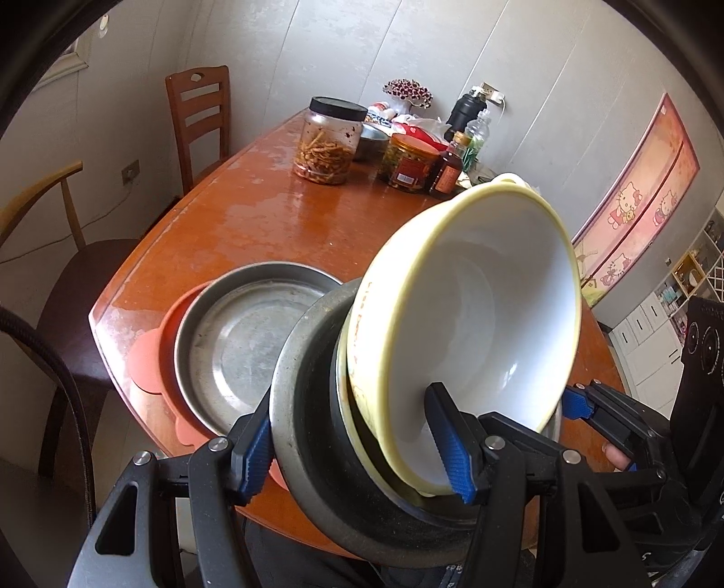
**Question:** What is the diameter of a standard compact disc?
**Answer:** A standard compact disc is 12 centimetres in diameter.

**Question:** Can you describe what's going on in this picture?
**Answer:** Grippers with blue pads are at a stack of bowls above a reddish-brown table that also holds a round metal dish, jars and bottles, with wooden chairs nearby.

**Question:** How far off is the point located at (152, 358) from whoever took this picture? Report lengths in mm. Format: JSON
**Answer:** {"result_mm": 140}

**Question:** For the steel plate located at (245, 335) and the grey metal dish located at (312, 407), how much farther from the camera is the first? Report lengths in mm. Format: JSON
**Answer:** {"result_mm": 89}

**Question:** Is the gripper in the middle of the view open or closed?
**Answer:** Its jaws are apart, with the rims of bowls between them.

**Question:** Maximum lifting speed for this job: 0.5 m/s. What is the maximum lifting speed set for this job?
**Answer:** The maximum lifting speed is 0.5 m/s.

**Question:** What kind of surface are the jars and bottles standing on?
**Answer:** They are on a shiny reddish-brown table.

